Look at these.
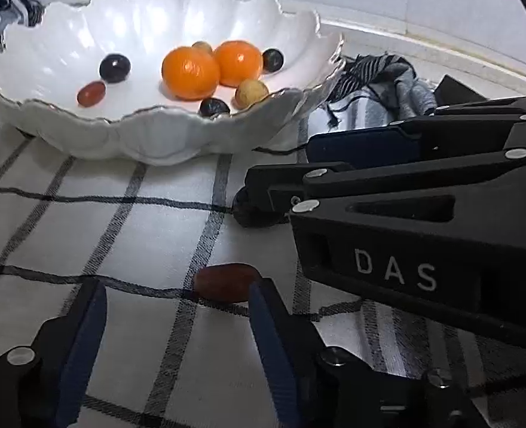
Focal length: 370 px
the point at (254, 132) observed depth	19.8 cm
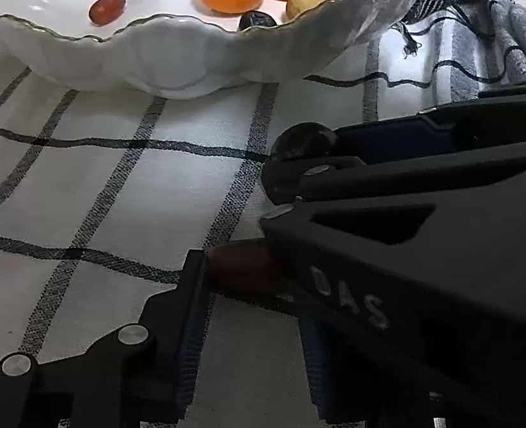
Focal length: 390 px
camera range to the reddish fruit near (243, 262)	12.6 cm
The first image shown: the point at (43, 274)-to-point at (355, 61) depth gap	17.3 cm
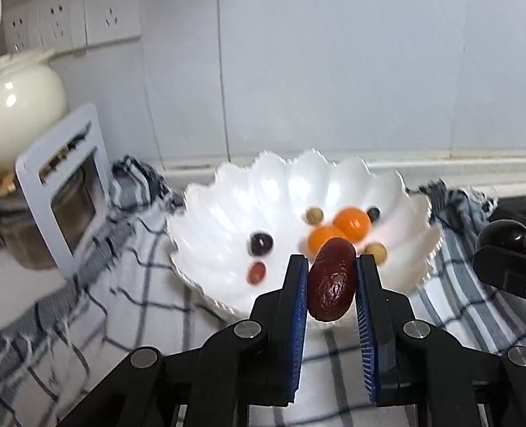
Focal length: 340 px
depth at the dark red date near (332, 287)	12.0 cm
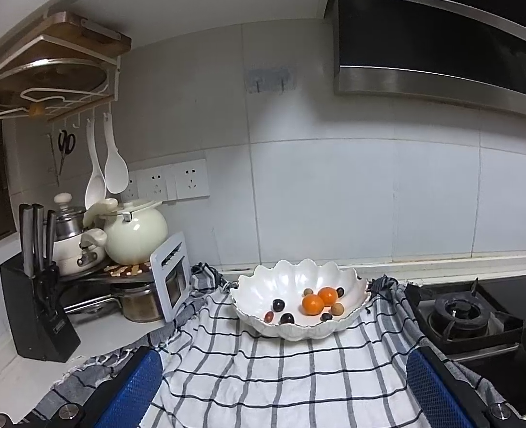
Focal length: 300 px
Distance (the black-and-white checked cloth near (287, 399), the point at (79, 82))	68.9 cm
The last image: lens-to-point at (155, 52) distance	65.4 cm
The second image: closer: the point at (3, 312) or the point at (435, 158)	The point at (435, 158)
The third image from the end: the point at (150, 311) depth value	9.5 cm
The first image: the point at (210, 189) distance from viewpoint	22.6 cm
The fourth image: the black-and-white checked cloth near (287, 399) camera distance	37.3 cm
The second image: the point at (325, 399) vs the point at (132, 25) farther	The point at (132, 25)
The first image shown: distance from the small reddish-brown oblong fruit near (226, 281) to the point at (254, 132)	8.2 cm
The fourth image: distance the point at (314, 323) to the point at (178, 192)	44.9 cm
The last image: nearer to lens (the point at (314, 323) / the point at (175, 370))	The point at (175, 370)
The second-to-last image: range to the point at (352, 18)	37.2 cm
